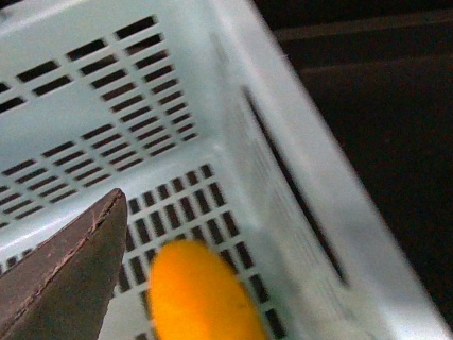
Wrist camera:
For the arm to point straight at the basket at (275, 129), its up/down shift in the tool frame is 0.023 m down.
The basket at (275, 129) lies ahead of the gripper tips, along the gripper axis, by 0.071 m.
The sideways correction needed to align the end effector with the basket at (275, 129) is 0.004 m to the left.
